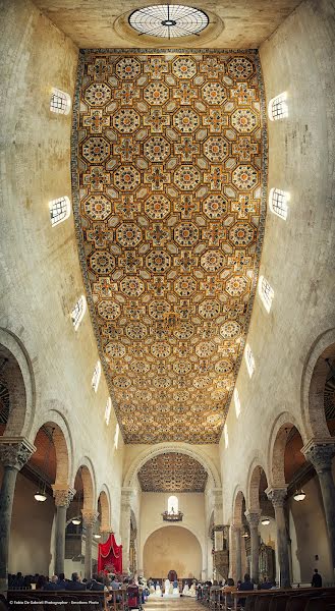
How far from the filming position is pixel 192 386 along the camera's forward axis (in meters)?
23.0

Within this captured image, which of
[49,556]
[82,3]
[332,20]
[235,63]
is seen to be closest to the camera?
[332,20]

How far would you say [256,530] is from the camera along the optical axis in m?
18.6

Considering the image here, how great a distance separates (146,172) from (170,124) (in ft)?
4.78

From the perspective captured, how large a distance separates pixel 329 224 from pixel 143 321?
10059 mm

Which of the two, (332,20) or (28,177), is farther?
(28,177)

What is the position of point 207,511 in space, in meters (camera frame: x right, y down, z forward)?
(2.80, 14.55, 36.25)

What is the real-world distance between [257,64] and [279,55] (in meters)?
1.27

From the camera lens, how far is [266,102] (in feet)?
41.8

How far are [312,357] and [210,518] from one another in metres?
25.8

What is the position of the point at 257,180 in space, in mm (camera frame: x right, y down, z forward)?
(2461, -3425, 14109)

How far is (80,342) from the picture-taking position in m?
16.6

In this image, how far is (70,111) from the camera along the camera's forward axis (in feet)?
42.0

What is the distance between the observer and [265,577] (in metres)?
24.9

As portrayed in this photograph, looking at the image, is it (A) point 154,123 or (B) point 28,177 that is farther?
(A) point 154,123

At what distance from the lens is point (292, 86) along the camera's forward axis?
1091 centimetres

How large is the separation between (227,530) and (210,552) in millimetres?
12559

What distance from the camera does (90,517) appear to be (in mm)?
19266

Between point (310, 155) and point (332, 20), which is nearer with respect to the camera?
point (332, 20)

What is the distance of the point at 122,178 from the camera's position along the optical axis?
14.3 meters

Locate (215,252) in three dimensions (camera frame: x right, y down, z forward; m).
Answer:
(1.48, -1.65, 15.90)

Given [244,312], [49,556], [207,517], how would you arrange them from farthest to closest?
[207,517] > [49,556] > [244,312]

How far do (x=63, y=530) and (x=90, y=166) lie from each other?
1030 centimetres
